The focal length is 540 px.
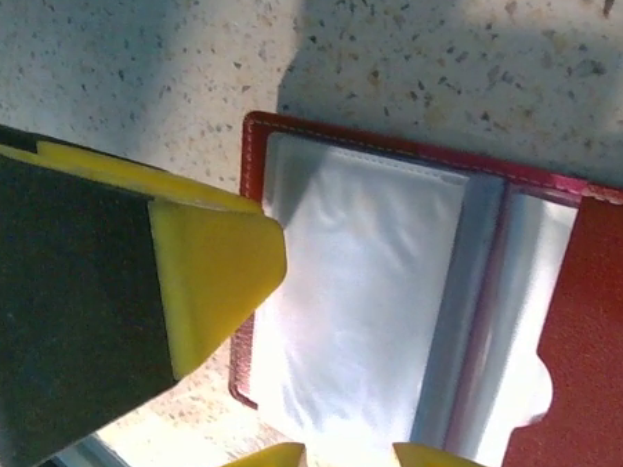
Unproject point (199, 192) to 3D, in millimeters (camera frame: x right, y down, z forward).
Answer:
(-31, -11, 152)

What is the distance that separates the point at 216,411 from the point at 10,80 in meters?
0.187

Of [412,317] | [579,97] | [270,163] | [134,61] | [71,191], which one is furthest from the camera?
[134,61]

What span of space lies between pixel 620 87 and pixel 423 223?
50 mm

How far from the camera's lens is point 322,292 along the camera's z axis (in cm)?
15.5

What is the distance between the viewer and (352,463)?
0.519ft

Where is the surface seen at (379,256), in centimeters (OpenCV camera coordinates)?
(1.8, 0.6, 14.0)

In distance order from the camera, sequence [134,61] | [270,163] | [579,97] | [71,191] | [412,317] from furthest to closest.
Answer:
[134,61] → [270,163] → [412,317] → [579,97] → [71,191]

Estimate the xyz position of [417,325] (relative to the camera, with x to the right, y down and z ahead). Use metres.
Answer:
(0.027, 0.024, 0.137)

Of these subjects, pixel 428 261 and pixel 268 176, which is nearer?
pixel 428 261

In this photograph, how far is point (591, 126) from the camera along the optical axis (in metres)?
0.115

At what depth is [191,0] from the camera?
18.4cm

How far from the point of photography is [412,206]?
0.131 metres

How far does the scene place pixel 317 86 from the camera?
15.8cm

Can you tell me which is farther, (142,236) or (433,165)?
(433,165)

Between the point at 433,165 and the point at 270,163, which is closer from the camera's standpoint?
the point at 433,165

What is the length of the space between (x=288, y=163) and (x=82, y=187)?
0.228ft

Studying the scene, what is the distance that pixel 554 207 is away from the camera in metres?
0.118

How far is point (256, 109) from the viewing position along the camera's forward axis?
0.573ft

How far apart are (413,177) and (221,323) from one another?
0.186 feet

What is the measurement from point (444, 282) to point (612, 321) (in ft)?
0.125

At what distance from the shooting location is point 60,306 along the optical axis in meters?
0.095

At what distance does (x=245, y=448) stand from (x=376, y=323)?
102 millimetres
